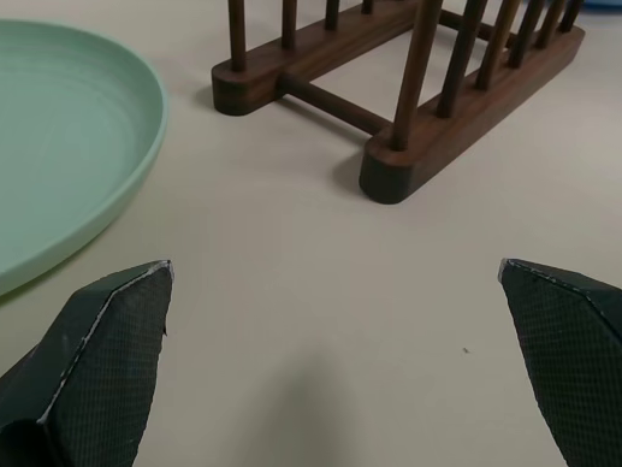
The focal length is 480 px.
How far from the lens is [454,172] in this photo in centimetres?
21.4

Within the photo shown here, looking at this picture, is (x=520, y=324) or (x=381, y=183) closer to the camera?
(x=520, y=324)

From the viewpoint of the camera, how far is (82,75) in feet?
0.788

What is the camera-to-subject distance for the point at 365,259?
0.172 m

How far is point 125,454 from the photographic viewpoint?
0.241 feet

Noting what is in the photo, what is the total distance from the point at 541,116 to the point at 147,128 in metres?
0.202

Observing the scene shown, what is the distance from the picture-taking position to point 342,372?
0.452ft

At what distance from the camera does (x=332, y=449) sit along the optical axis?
0.122 meters

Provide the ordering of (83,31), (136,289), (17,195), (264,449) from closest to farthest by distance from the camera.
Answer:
(136,289) → (264,449) → (17,195) → (83,31)

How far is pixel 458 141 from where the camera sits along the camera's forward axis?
217mm

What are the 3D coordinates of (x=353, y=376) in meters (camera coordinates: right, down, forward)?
(0.012, 0.041, 0.138)

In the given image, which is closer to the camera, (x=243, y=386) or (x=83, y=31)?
(x=243, y=386)

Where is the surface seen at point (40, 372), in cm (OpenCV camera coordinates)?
(-3.5, 1.8, 6.0)

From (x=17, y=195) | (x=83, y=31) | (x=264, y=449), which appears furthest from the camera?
(x=83, y=31)

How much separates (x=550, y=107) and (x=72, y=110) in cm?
25.0

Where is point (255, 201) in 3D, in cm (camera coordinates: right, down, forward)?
(-2.2, -1.3, 19.1)

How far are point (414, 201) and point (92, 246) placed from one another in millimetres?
126

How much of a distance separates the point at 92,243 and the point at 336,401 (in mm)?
101

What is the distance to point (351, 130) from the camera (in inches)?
9.33

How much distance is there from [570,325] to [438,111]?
156mm

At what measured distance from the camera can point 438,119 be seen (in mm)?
216

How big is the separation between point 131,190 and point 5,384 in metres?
0.114

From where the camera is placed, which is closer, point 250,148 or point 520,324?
point 520,324
